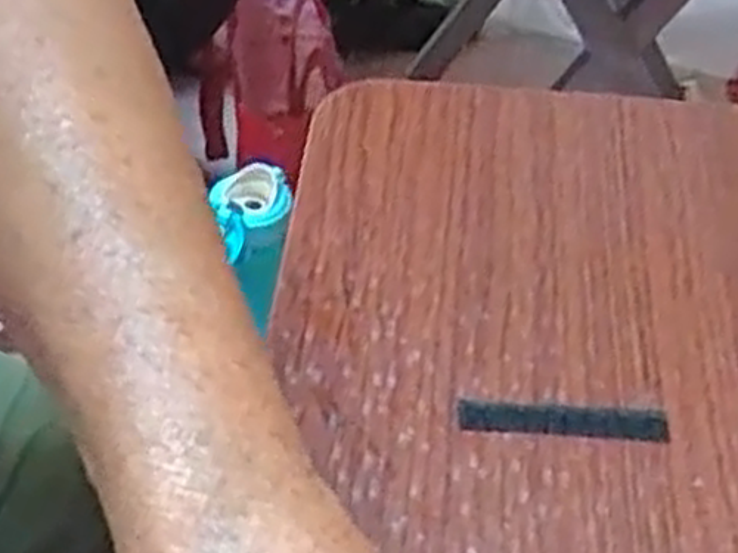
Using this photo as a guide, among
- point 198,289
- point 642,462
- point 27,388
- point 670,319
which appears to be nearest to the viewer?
point 198,289

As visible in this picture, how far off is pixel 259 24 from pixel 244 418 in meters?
0.983

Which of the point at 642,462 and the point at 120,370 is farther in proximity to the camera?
the point at 642,462

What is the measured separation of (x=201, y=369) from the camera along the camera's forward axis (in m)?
0.202

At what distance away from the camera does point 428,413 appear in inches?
12.76

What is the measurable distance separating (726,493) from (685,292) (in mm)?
67

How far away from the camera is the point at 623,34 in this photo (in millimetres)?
878

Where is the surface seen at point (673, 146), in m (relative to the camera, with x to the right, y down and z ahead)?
(0.103, -0.045, 0.409)

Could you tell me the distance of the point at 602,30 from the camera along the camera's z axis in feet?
2.878

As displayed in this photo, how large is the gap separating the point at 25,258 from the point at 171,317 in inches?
1.47

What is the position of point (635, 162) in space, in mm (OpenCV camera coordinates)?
(88, -38, 396)

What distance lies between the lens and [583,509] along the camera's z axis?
311 mm

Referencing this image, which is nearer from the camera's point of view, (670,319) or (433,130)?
(670,319)

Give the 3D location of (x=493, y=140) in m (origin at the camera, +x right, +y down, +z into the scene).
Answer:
(0.042, -0.046, 0.398)

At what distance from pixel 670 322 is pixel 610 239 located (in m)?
0.034

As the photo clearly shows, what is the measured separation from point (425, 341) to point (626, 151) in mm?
113

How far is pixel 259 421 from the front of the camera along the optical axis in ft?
0.662

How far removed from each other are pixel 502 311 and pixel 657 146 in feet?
0.313

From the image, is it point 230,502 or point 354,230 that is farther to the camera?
point 354,230

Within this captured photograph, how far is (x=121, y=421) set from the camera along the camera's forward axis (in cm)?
19.9

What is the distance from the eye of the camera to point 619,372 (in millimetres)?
339

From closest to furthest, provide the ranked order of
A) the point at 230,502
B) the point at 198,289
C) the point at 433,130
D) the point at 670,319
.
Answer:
the point at 230,502, the point at 198,289, the point at 670,319, the point at 433,130

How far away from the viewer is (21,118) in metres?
0.233
